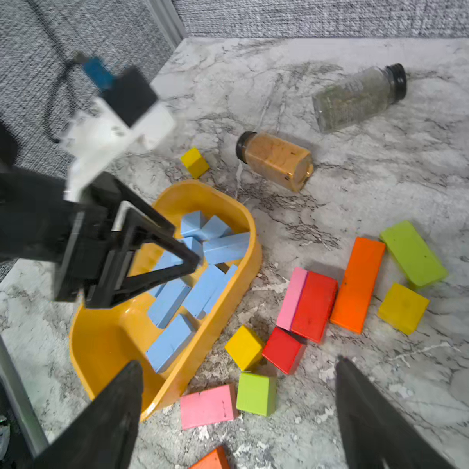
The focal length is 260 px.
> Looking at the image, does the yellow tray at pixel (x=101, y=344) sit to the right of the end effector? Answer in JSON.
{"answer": false}
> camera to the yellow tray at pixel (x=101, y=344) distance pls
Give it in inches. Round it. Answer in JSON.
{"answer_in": 13}
